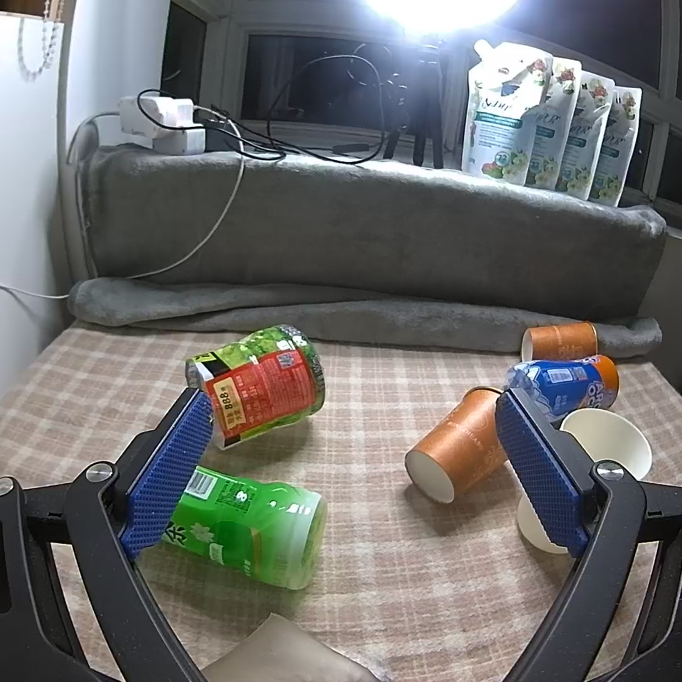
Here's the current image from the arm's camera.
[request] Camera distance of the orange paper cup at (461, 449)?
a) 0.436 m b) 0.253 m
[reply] b) 0.253 m
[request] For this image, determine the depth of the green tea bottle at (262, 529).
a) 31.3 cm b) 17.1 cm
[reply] b) 17.1 cm
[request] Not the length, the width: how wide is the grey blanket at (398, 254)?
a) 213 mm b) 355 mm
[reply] a) 213 mm
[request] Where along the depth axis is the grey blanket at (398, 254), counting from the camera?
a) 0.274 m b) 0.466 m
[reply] b) 0.466 m
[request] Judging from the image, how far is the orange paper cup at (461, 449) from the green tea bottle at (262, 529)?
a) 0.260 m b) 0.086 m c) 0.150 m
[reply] c) 0.150 m
